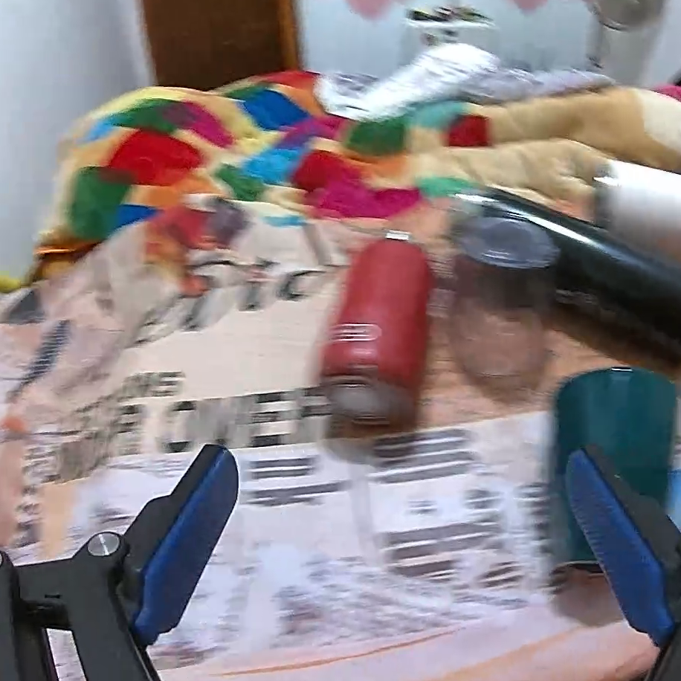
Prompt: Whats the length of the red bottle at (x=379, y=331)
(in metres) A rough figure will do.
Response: 0.12

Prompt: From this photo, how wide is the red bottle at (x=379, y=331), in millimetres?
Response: 57

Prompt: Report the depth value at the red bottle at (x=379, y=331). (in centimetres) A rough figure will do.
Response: 24

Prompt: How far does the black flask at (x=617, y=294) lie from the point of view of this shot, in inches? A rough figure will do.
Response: 11

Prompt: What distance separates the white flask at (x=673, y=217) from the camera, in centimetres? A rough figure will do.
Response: 29

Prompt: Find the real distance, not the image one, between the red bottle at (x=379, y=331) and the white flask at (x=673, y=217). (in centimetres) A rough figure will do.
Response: 24

